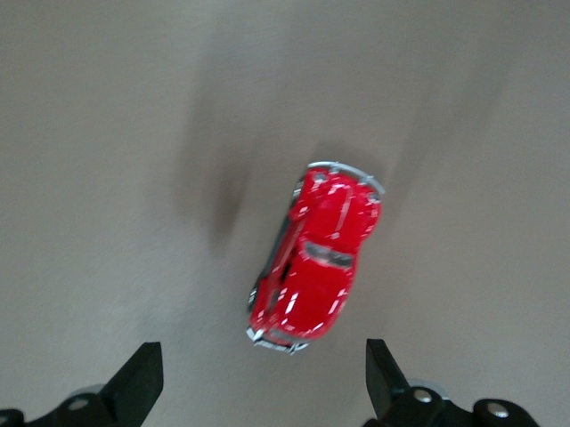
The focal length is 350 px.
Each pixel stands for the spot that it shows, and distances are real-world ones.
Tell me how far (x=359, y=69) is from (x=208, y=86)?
0.256ft

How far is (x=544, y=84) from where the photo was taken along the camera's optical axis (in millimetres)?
192

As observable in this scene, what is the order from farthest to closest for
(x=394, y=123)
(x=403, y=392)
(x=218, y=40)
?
(x=394, y=123) > (x=218, y=40) > (x=403, y=392)

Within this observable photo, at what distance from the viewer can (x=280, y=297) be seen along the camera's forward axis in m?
0.18

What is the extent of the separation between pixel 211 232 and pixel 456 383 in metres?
0.21

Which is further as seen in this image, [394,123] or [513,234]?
[513,234]

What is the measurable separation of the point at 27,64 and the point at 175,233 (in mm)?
106

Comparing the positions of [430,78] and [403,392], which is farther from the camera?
[430,78]

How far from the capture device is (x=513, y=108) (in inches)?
7.64

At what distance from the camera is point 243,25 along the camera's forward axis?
0.547 feet

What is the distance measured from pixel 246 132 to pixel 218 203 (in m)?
0.04

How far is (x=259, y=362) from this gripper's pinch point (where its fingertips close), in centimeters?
7.2

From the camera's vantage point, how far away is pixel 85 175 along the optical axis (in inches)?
7.08

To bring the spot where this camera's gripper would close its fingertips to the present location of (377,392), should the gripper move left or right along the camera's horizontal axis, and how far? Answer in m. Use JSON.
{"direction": "right", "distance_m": 0.044}

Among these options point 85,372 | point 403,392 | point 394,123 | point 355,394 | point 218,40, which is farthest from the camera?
point 355,394

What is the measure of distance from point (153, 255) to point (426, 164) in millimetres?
166

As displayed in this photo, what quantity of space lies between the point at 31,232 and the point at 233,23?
0.15m

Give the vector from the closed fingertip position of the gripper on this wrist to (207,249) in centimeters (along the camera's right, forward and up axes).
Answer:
(-3.7, 3.6, 4.4)

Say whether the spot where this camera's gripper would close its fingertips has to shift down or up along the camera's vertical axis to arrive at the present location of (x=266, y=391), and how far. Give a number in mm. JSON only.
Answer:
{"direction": "down", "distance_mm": 58}

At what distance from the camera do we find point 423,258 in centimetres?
21.7

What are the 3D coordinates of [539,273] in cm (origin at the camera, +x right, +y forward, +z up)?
(16.9, 23.0, -3.8)

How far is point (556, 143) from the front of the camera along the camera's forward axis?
203 millimetres

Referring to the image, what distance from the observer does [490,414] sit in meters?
0.09

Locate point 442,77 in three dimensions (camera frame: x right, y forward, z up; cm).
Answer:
(8.3, 18.5, 7.5)

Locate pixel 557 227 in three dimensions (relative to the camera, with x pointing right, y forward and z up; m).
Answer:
(0.174, 0.221, -0.006)

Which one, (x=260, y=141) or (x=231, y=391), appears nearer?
(x=260, y=141)

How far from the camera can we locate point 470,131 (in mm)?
195
